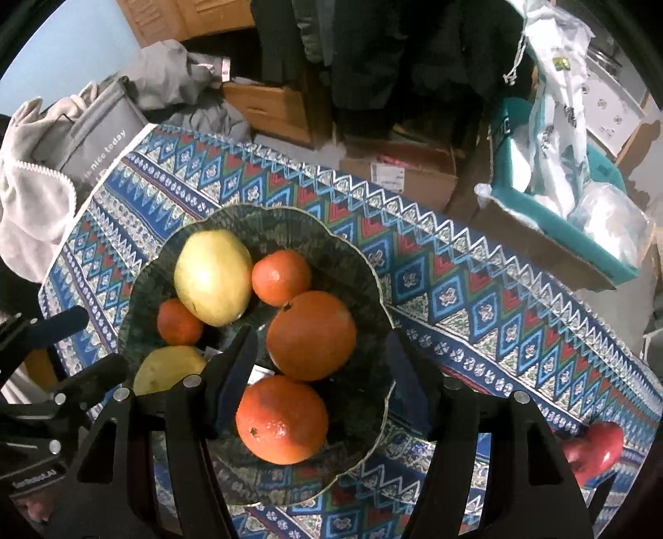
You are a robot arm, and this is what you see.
Which is closer to the camera if you compare point 335,214 and point 192,220? Reply in plain English. -> Closer: point 335,214
How far from the camera would you say point 119,277 is? Roughly is fine. Reply in plain English. -> Approximately 26 cm.
Is the distance from the camera to point 357,169 greater than the distance to point 156,259? Return a boolean. -> True
Tell me the distance between the camera and point 400,470. Roughly is fine. Reply in plain English. -> That's 14 cm.
